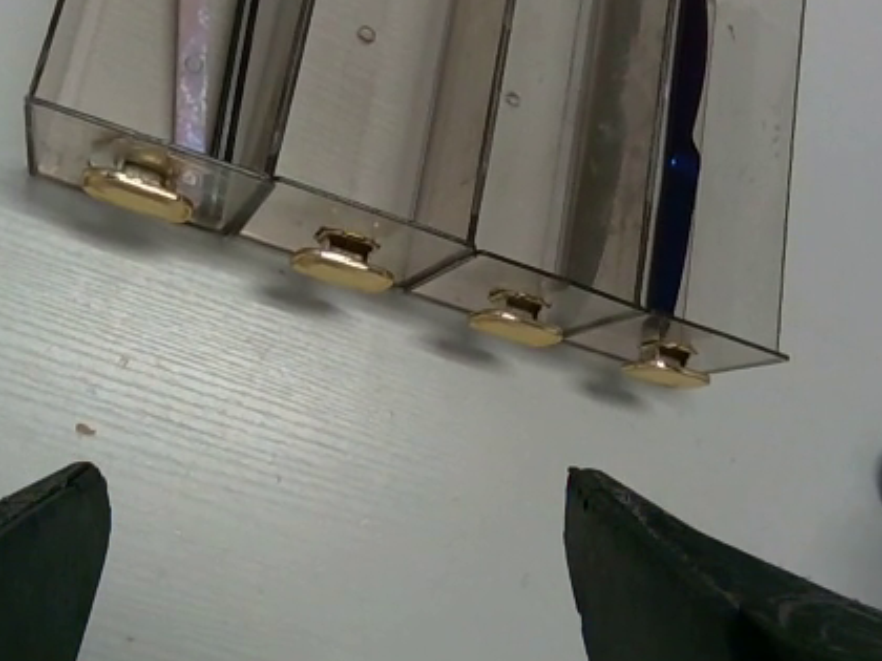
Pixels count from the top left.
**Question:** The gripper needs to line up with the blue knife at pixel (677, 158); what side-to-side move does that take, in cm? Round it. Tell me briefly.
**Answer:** Roughly 17 centimeters right for the blue knife at pixel (677, 158).

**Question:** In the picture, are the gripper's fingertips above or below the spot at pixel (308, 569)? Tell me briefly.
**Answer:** In the picture, the gripper's fingertips are above the spot at pixel (308, 569).

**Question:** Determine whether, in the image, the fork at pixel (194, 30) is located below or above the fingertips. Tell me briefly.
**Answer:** The fork at pixel (194, 30) appears above the fingertips in the image.

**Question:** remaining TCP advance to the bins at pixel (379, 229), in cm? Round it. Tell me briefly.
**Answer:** Around 15 centimeters forward.

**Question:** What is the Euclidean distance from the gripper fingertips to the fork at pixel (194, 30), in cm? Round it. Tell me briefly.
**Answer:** Approximately 25 centimeters.

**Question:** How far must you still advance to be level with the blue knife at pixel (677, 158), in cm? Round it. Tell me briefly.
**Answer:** Looks like 29 centimeters.

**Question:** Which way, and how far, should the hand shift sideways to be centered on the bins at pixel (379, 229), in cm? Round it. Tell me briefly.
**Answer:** Looks like 1 centimeter right.

